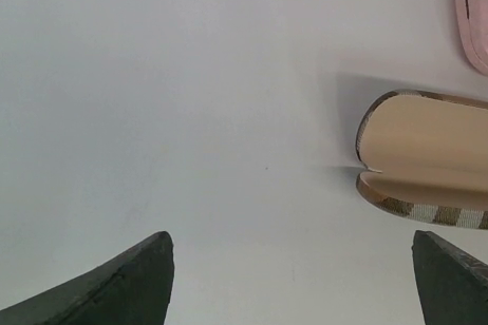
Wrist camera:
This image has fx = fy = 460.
**Question:** how far ahead along the gripper direction is the brown case at (461, 155)
**Answer:** 14.2 cm.

**Question:** Looking at the image, how far left or right of the fingertips is the brown case at (461, 155)?
**Answer:** Right: 11.8 cm.

